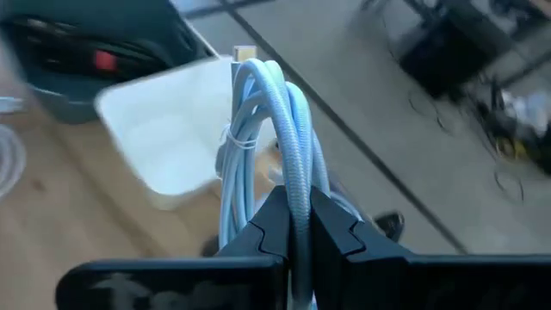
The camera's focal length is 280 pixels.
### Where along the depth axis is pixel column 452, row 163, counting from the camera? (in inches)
81.5 inches, roughly.

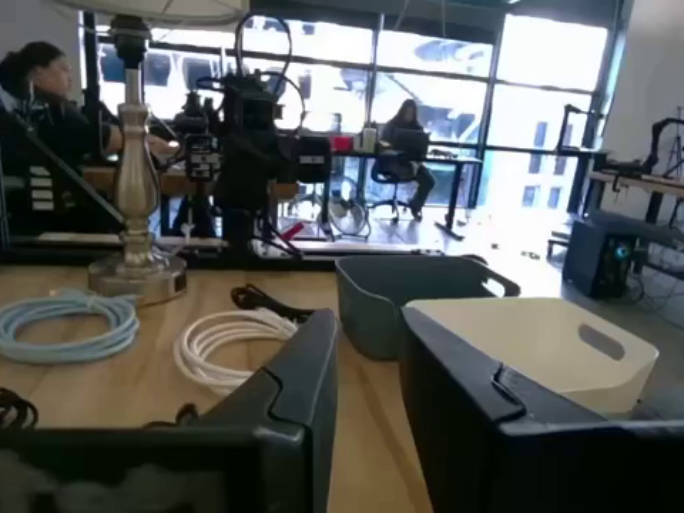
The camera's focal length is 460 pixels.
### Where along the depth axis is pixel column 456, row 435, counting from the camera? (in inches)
2.8 inches, roughly.

